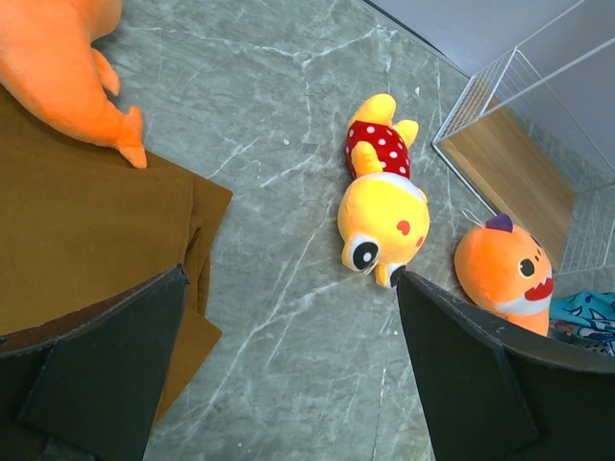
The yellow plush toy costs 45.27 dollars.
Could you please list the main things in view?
Plush toys, brown cloth, wire-sided rack, gripper fingers
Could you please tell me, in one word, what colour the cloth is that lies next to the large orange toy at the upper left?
Brown
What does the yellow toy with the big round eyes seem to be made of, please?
Soft plush fabric
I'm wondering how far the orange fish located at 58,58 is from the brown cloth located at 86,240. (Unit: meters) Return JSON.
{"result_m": 0.14}
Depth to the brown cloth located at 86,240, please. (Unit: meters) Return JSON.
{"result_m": 0.26}
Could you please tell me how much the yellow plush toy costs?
45.27 dollars
